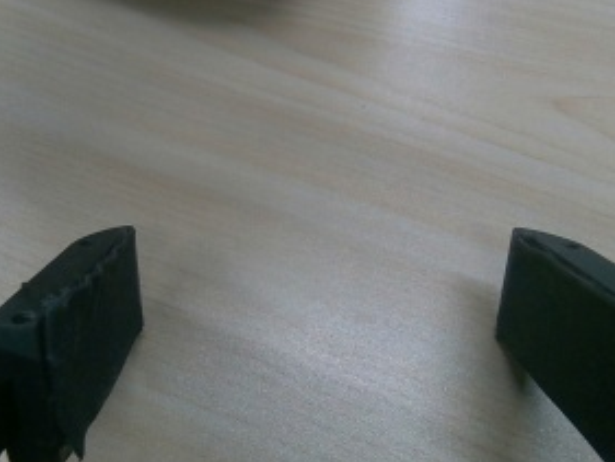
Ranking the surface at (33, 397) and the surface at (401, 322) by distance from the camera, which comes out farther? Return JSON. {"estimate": "surface at (401, 322)"}
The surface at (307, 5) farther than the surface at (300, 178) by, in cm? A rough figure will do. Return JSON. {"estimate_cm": 3}
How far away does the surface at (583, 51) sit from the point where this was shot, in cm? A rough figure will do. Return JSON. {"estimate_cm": 15}
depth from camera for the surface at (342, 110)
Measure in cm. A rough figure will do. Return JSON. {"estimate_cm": 13}
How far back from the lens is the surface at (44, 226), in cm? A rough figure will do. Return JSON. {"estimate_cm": 11}
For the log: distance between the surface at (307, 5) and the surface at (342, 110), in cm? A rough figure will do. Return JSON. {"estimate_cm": 5}
